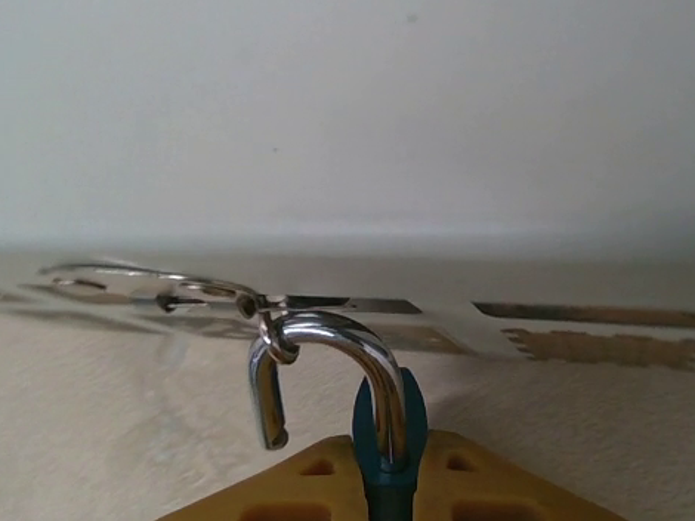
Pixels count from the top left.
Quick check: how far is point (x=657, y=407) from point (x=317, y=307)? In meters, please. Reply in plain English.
A string stretched from point (x=657, y=407) to point (x=317, y=307) would measure 0.065 m.
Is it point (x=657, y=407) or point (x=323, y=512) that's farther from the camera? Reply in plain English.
Between point (x=657, y=407) and point (x=323, y=512), the one lying at greater depth is point (x=657, y=407).
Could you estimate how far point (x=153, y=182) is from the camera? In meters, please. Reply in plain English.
As far as I can tell, point (x=153, y=182) is 0.055 m from the camera.
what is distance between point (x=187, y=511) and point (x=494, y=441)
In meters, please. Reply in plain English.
A straight line from point (x=187, y=511) to point (x=494, y=441) would be 0.060 m long.
